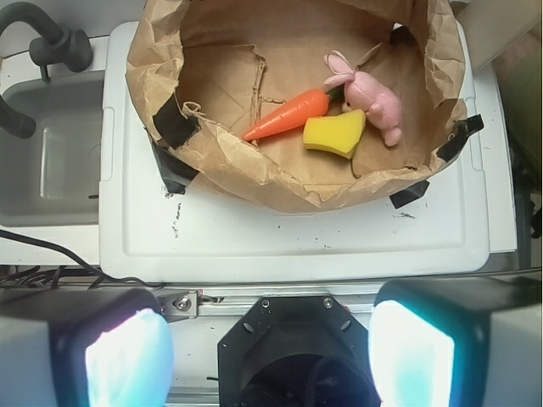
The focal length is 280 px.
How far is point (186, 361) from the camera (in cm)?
28.4
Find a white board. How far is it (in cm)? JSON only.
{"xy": [298, 236], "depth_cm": 29.1}
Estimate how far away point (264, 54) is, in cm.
30.5
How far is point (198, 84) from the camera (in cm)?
30.2
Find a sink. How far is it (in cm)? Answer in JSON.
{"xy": [52, 153], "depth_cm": 32.1}
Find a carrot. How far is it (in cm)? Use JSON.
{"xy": [289, 114], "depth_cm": 27.7}
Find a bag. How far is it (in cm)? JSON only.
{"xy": [254, 174], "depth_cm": 17.6}
